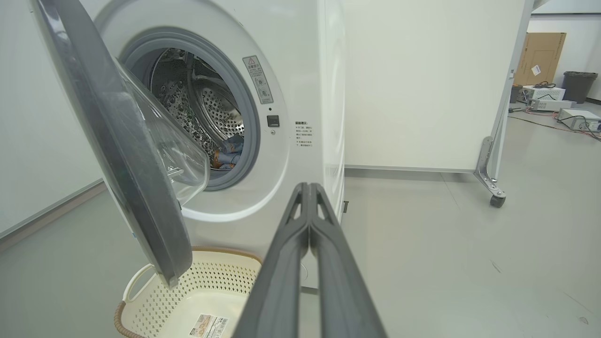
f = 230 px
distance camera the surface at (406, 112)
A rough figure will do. 1012 mm.
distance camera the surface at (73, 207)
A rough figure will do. 1195 mm.
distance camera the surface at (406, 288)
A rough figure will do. 627 mm.
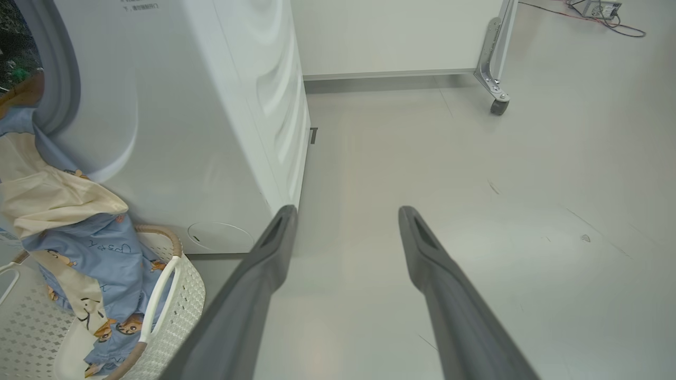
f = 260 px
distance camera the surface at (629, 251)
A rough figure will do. 486 mm.
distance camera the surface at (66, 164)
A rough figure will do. 332 mm.
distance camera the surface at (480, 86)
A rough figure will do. 1009 mm.
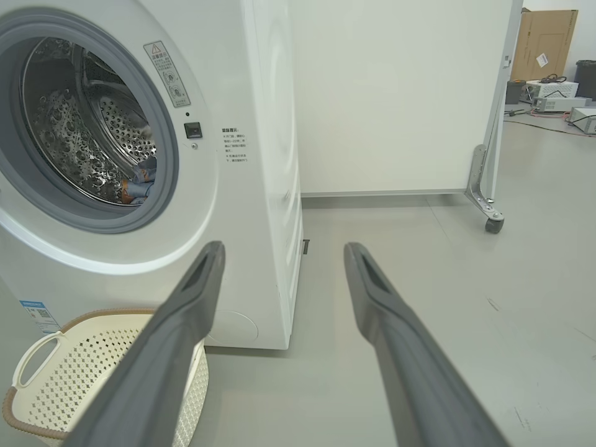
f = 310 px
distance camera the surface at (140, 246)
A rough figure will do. 526 mm.
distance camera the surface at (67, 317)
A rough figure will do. 612 mm.
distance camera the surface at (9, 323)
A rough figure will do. 734 mm.
